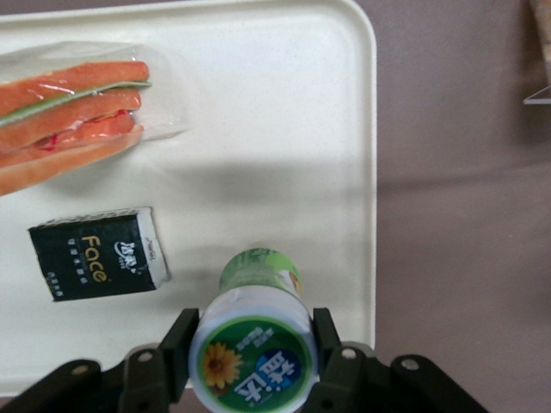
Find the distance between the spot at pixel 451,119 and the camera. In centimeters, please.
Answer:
21.4
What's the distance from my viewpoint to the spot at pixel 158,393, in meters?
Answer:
0.085
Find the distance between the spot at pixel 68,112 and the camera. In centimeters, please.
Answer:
16.2
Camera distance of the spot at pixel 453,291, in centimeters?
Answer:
24.7
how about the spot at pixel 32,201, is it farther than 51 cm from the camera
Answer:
nope
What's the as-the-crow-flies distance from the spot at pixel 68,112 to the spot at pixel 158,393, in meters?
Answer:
0.143
